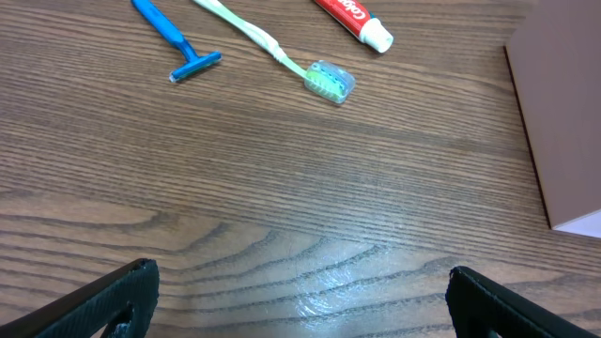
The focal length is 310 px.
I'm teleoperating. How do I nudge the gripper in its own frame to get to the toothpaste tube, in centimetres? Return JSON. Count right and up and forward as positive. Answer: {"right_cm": 6.0, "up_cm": 6.1, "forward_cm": 20.9}
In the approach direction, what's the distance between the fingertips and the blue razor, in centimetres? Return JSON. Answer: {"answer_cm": 17.0}
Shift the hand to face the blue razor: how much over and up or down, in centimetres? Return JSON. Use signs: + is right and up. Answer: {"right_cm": -7.8, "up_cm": 4.4}
